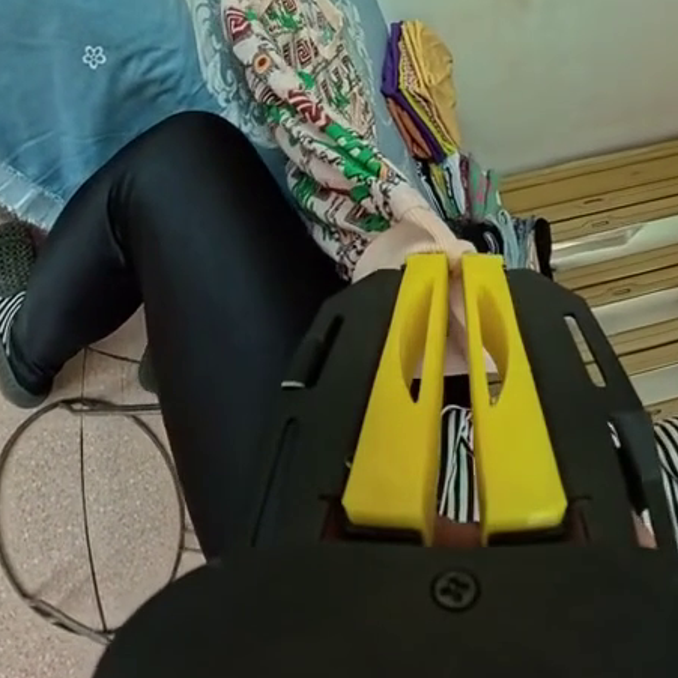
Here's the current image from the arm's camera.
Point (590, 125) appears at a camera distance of 65.4 in.
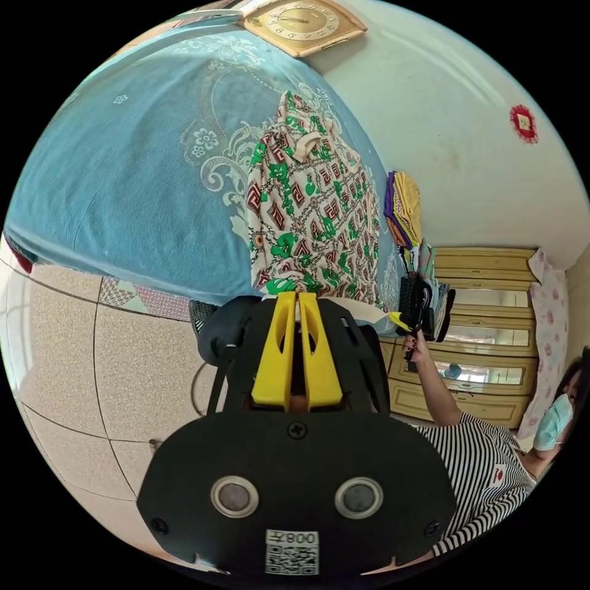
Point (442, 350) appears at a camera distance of 51.9 in.
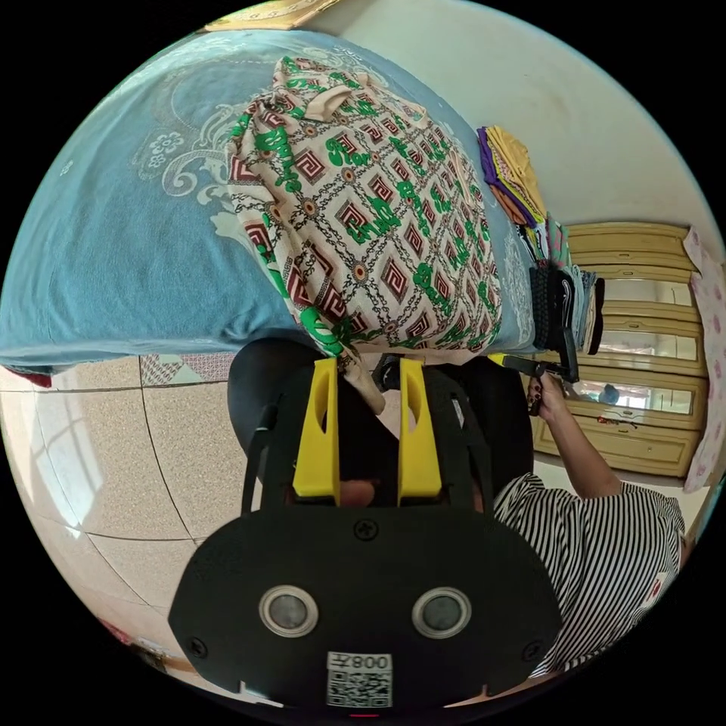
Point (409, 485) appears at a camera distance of 2.5 in.
